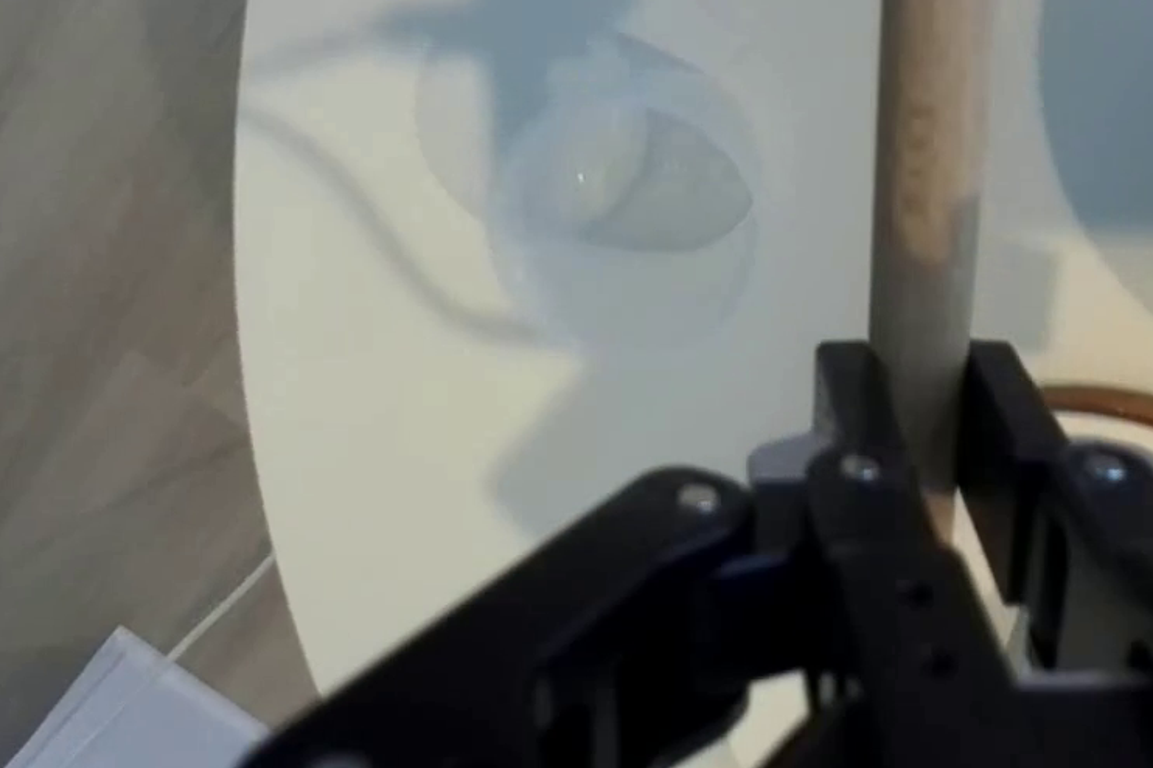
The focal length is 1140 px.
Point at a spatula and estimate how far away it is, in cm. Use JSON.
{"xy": [933, 14], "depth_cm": 14.1}
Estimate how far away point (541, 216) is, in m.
0.344
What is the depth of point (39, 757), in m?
1.234
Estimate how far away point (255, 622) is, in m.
1.392
